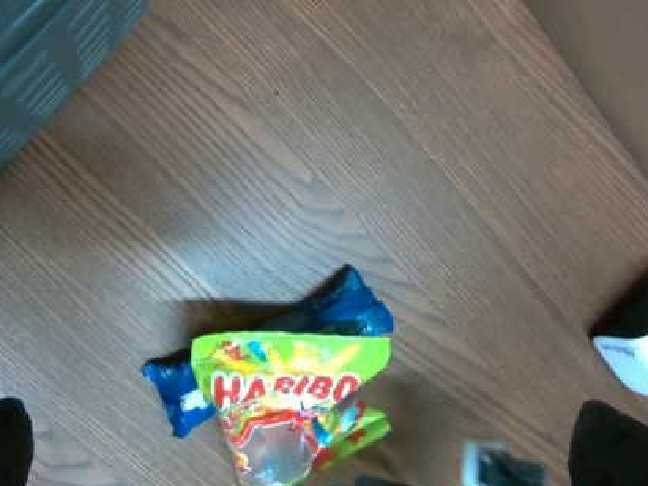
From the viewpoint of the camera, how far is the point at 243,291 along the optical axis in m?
0.41

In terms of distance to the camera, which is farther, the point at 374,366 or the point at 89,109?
the point at 374,366

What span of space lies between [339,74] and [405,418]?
1.015 ft

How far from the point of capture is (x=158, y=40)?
1.230ft

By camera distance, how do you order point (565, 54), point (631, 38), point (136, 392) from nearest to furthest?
point (136, 392), point (631, 38), point (565, 54)

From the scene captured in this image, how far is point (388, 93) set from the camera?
1.440 ft

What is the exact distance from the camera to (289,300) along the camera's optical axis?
1.396 ft

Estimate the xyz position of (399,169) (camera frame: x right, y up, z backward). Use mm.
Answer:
(65, 63, -448)

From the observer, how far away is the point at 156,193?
38.3cm

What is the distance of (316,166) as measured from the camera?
42.3cm

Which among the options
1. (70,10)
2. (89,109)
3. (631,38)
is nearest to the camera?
(70,10)

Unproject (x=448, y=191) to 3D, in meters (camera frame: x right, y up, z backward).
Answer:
(0.111, 0.046, -0.466)

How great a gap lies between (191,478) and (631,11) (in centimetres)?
51.9

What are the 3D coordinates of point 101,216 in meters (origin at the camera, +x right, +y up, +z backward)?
(-0.166, 0.019, -0.372)

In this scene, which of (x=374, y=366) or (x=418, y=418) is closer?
(x=374, y=366)

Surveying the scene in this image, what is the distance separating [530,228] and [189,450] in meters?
0.37

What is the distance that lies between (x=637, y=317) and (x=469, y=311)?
0.17 m

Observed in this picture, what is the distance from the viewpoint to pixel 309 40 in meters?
0.41

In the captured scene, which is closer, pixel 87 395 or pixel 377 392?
pixel 87 395

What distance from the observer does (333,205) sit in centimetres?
43.1

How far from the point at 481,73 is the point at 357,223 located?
17.8 centimetres

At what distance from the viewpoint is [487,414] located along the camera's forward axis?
1.646 ft

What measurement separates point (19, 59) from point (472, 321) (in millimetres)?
419
